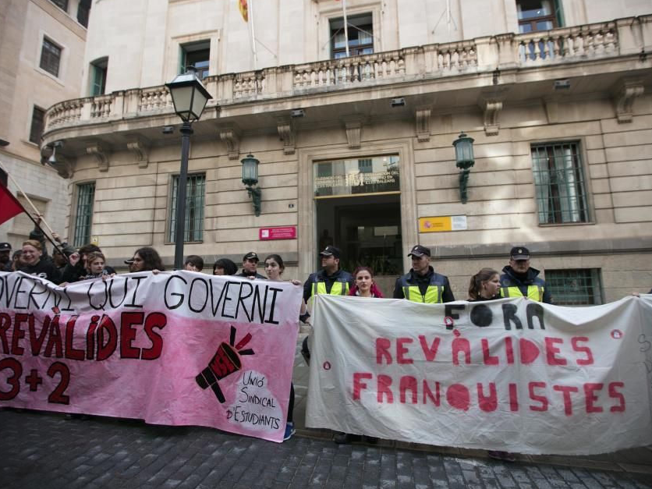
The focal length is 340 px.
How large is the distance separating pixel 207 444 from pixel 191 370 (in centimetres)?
78

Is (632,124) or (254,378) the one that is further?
(632,124)

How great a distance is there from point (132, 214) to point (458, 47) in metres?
11.7

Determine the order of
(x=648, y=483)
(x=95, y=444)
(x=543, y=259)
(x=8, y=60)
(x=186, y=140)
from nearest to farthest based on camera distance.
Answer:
(x=648, y=483) < (x=95, y=444) < (x=186, y=140) < (x=543, y=259) < (x=8, y=60)

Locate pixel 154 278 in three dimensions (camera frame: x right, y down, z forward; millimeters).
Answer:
(-2073, 401, 4176)

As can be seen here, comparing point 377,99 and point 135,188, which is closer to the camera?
point 377,99

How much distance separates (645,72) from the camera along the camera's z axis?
8.46 metres

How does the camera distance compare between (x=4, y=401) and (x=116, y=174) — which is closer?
(x=4, y=401)

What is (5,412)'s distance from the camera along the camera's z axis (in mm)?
4192

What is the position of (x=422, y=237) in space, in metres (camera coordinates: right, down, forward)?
(2.73, -0.21, 9.67)

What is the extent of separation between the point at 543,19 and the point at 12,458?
15.3 m

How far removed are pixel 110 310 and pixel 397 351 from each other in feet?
11.2

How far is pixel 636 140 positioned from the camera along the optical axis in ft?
29.4

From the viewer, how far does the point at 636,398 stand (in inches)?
123

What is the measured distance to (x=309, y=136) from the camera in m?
10.9

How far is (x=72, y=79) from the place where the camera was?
23.8m

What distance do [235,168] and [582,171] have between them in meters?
10.3

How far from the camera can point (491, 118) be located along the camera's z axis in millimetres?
9629

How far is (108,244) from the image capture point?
39.9 ft

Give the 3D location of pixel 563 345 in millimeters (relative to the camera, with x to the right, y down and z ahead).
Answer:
(2314, 977, 3331)

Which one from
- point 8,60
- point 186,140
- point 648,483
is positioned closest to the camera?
point 648,483

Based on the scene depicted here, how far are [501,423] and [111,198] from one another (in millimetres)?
13491

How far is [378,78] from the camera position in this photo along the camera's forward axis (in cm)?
991
